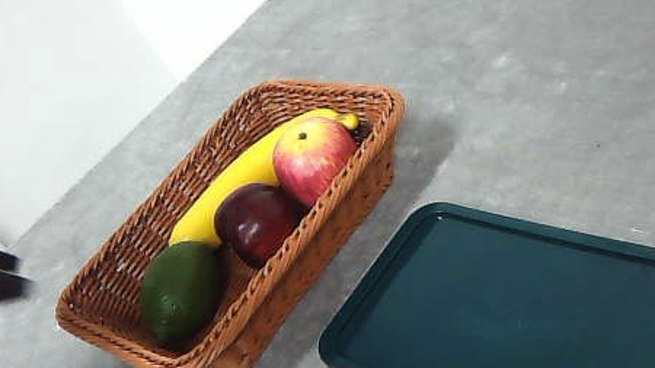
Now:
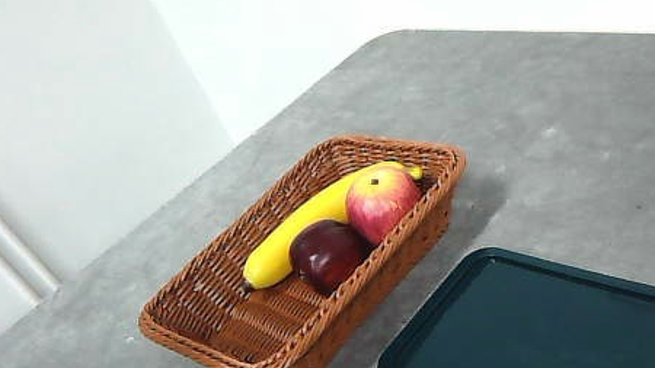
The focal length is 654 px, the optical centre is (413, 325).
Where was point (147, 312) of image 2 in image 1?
[64, 300]
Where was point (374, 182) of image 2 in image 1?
[302, 136]
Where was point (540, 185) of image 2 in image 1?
[492, 125]
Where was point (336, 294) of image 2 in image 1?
[264, 271]
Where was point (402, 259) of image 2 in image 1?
[341, 222]
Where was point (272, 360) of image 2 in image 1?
[195, 353]
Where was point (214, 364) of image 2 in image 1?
[135, 359]
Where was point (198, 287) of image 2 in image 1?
[121, 266]
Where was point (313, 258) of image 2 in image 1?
[241, 228]
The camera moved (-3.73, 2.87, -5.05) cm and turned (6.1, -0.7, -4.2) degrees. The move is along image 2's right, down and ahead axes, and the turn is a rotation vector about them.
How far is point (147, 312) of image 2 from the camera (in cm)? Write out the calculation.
Match in image 1: (64, 300)
Lens distortion: small
Corrected for the turn = (64, 300) rotated by (-6.1, 0.7, 4.2) degrees = (75, 345)
Disparity in x = 75 − 147 = -72 px
Pixels from centre = 75 − 413 = -338 px
Depth = (focal length × move right − pixels from centre × move ahead) / disparity = (654 × (-3.73) − (-338) × (-5.05)) / (-72) = (-2439.42 − 1706.9) / (-72) = -4146.32 / (-72) = 57.6 cm
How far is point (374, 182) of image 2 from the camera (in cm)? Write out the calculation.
Match in image 1: (302, 136)
Lens distortion: small
Corrected for the turn = (302, 136) rotated by (-6.1, 0.7, 4.2) degrees = (324, 203)
Disparity in x = 324 − 374 = -50 px
Pixels from centre = 324 − 413 = -89 px
Depth = (focal length × move right − pixels from centre × move ahead) / disparity = (654 × (-3.73) − (-89) × (-5.05)) / (-50) = (-2439.42 − 449.45) / (-50) = -2888.87 / (-50) = 57.8 cm
